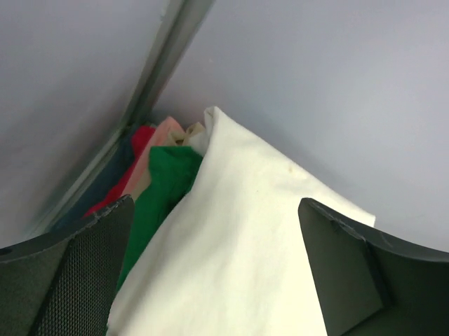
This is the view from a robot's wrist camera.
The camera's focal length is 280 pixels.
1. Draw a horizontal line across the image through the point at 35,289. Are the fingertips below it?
No
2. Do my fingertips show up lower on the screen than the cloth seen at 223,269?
No
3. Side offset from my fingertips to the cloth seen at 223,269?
Right: 2 mm
